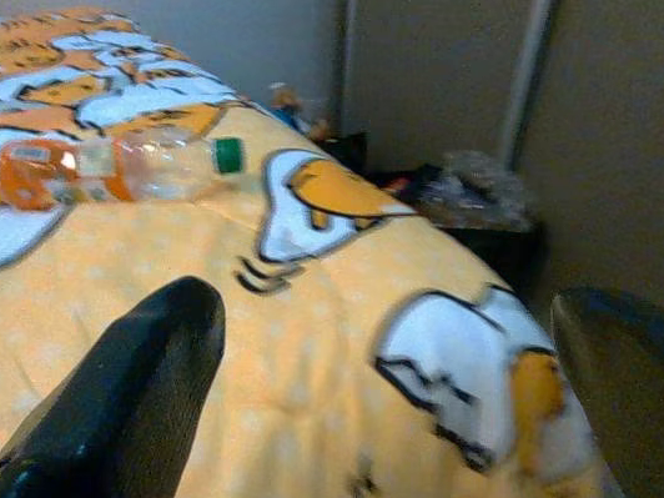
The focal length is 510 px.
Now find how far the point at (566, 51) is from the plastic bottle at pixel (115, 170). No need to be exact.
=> 35 inches
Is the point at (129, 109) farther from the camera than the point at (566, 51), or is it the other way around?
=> the point at (566, 51)
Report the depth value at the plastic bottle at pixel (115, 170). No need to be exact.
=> 15 inches
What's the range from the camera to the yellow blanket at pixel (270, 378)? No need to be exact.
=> 11 inches
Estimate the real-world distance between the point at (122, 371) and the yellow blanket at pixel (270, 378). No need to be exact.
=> 9 inches
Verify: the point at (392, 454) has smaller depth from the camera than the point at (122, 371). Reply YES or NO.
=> NO
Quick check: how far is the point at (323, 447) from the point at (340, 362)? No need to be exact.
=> 2 inches
